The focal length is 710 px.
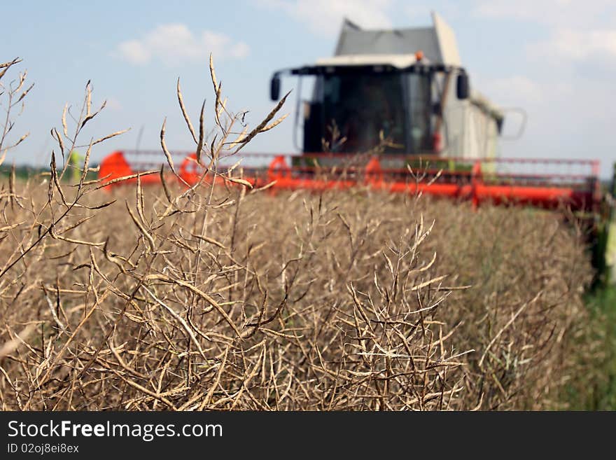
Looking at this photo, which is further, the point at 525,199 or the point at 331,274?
the point at 525,199

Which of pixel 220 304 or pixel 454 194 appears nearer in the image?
pixel 220 304

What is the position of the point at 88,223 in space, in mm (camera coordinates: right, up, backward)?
(-1682, 48, -5438)

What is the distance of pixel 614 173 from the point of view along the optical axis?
8.88 meters

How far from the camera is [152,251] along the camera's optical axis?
4.81ft

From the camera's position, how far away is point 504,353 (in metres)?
2.74

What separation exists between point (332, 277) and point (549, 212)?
5791 mm

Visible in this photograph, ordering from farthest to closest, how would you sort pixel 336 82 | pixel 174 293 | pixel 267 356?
pixel 336 82 > pixel 267 356 > pixel 174 293

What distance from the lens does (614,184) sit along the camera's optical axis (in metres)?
8.84

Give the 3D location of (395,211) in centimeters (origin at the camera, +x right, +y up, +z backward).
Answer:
(65, 14, -528)

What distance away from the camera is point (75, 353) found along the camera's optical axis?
1775 millimetres

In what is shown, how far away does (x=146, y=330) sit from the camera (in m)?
2.06

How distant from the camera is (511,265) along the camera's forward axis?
520 centimetres

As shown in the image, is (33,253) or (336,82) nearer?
(33,253)

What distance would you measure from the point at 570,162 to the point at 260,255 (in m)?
7.37

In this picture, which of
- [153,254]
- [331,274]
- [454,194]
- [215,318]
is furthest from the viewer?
[454,194]

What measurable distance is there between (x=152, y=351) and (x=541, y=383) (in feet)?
8.07

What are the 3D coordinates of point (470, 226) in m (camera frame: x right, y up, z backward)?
(1.35, 0.03, -5.91)

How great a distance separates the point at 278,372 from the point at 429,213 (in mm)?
4070

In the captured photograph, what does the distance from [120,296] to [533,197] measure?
8673 mm

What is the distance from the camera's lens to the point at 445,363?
1.68 metres

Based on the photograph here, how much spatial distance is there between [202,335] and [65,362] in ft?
1.24

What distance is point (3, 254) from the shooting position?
12.0 ft
